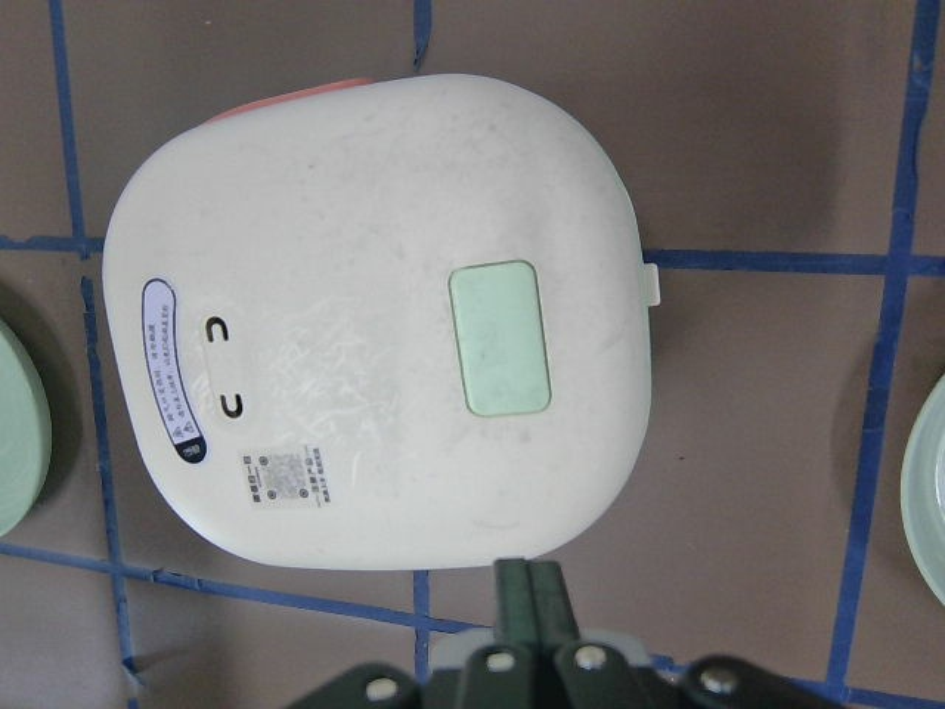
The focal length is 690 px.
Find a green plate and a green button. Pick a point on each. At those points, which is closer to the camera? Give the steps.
Green plate: at (24, 409), depth ≈ 48.0 cm
Green button: at (496, 306), depth ≈ 19.9 cm
Compare the depths: 19.9 < 48.0
Closer to the camera: green button
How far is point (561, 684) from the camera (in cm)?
10.8
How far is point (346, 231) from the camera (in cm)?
20.7
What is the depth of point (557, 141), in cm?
19.7
